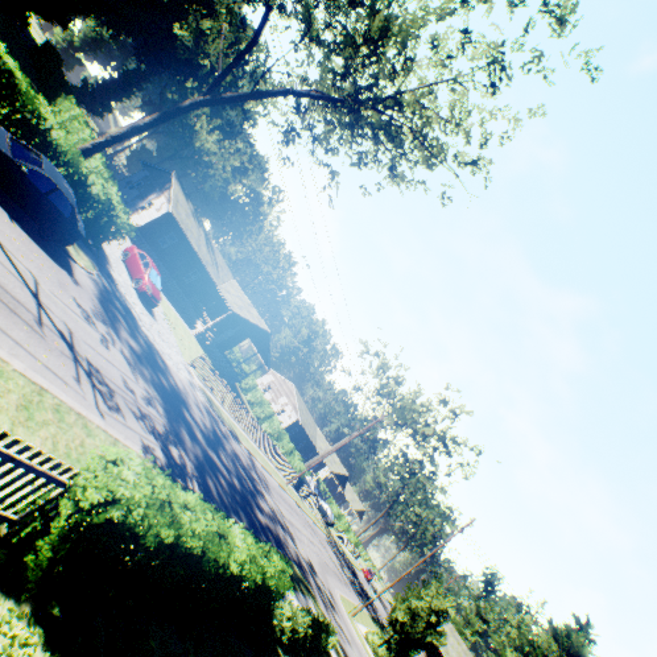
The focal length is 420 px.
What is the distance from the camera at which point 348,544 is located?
239 feet

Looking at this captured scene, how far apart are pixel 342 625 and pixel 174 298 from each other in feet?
103

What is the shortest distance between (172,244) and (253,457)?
68.4ft

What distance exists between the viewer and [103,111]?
6255cm

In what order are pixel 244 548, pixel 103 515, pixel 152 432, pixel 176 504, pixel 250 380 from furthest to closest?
pixel 250 380
pixel 152 432
pixel 244 548
pixel 176 504
pixel 103 515

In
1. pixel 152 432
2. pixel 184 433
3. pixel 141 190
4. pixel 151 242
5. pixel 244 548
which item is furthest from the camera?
pixel 141 190

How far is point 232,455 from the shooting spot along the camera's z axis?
25078 millimetres

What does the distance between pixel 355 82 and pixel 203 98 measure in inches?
291

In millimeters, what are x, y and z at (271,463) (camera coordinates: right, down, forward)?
(-5517, 12405, 40162)

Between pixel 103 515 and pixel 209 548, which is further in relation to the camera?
pixel 209 548

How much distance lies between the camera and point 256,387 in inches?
2184

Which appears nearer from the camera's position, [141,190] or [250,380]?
[141,190]

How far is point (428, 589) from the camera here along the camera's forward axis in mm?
33620

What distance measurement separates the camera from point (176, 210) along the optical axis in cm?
3657

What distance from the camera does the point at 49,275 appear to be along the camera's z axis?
12.9 m

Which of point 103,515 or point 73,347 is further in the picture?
point 73,347

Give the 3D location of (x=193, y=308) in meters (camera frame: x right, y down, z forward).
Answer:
(-14.80, -2.33, 44.95)

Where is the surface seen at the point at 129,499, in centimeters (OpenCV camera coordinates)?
(-272, 230, 581)

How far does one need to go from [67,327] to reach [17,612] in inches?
329

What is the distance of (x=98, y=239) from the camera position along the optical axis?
1973 centimetres

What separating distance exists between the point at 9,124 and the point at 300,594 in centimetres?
2383

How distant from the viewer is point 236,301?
44517mm

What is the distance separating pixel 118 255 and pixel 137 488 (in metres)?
23.8
